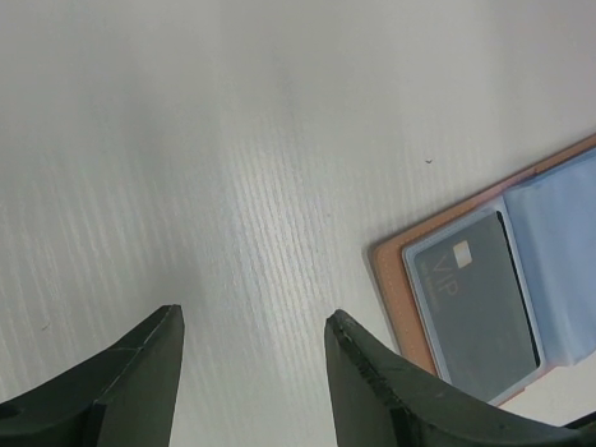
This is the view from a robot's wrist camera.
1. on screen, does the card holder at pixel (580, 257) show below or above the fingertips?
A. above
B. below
A.
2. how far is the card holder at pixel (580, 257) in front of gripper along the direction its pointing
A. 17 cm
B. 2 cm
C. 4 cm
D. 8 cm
D.
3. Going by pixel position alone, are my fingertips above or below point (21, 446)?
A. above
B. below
A.
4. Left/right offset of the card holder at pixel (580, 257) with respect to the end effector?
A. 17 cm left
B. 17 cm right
B.
